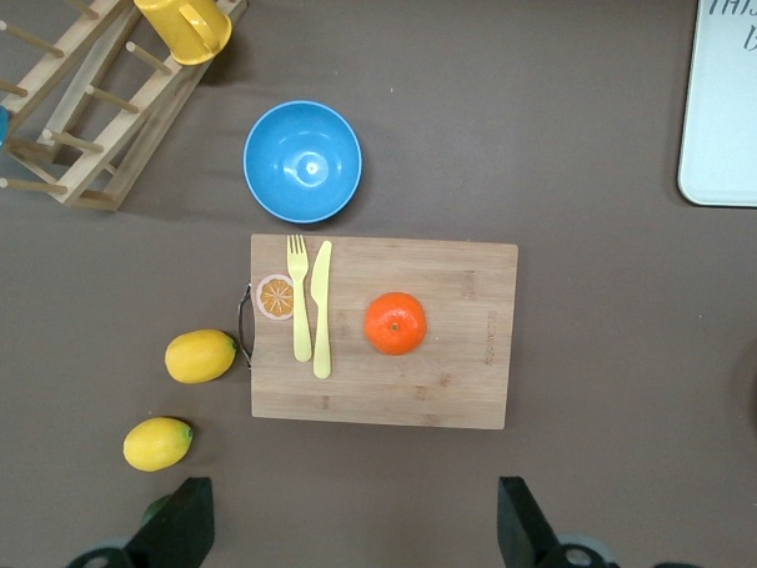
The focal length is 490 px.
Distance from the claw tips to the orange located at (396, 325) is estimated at 0.39 meters.
